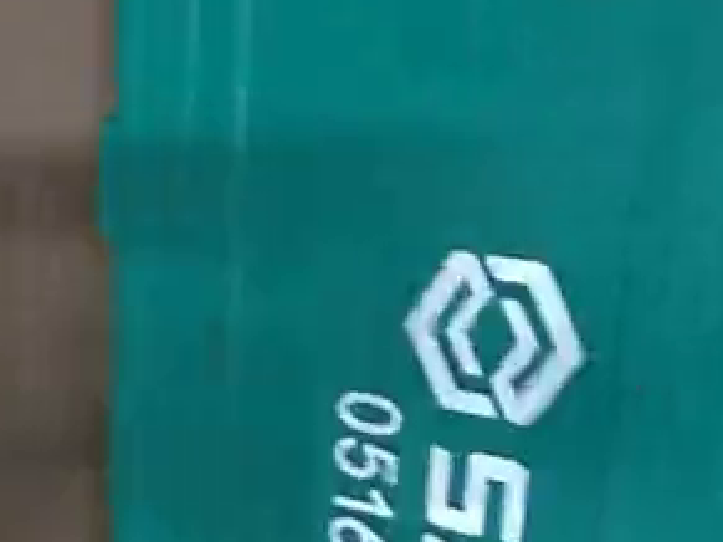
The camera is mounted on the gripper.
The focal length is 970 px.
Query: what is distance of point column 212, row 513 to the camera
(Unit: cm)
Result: about 24.1 cm
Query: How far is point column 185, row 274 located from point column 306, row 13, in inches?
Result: about 2.8 in
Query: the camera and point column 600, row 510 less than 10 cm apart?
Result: nope
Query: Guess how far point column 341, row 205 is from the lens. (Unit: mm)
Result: about 216 mm
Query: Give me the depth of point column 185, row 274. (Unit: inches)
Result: about 9.4 in
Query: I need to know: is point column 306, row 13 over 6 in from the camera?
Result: yep
